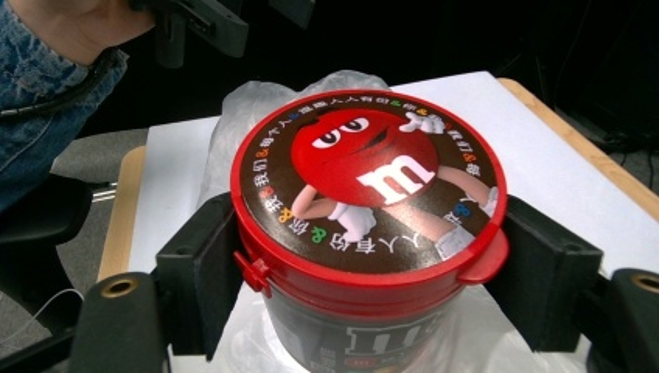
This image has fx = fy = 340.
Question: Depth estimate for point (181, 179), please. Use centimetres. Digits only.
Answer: 38.5

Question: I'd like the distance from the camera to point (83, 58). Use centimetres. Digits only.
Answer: 28.1

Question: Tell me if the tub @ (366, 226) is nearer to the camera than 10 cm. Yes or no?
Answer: Yes.

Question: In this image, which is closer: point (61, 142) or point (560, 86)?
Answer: point (61, 142)

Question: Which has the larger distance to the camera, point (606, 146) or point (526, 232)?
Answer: point (606, 146)

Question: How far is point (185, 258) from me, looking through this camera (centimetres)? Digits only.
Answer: 5.8

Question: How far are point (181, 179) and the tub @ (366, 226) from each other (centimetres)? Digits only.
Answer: 37.0

